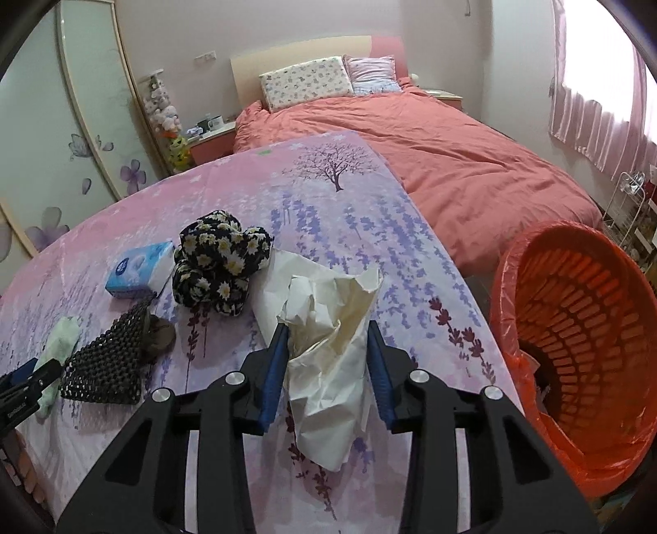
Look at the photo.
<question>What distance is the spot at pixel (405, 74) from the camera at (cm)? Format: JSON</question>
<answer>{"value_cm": 166.0}</answer>
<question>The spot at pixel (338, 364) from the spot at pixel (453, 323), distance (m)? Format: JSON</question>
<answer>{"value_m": 0.077}</answer>
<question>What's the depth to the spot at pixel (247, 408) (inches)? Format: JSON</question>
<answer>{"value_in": 2.6}</answer>
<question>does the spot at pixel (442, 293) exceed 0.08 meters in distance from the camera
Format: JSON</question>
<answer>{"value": true}</answer>
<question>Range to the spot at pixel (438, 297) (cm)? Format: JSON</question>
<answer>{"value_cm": 14.6}</answer>
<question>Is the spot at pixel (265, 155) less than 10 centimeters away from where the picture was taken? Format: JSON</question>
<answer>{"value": false}</answer>
